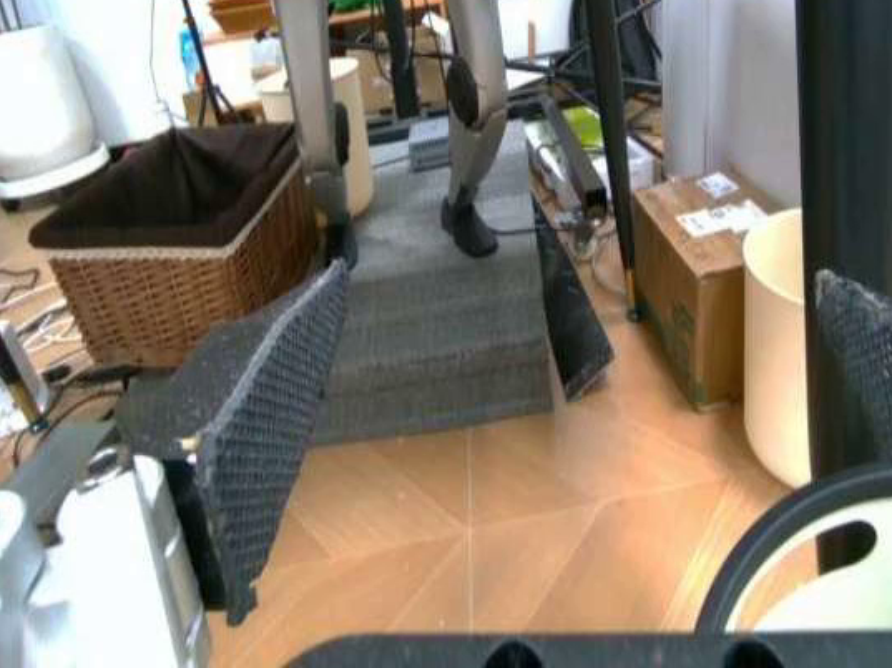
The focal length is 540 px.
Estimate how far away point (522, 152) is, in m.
1.508
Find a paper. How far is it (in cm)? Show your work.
Location: (725, 218)
Opposite edges: (685, 228), (763, 212)
Size in the image = √((763 − 685)² + (228 − 212)²) = 80 px
Real size ≈ 13.7 cm
Depth = focal length × real size ÷ size in the image = 540 × 13.7 ÷ 80 = 92.5 cm
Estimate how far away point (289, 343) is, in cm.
9.1
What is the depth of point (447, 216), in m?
1.200
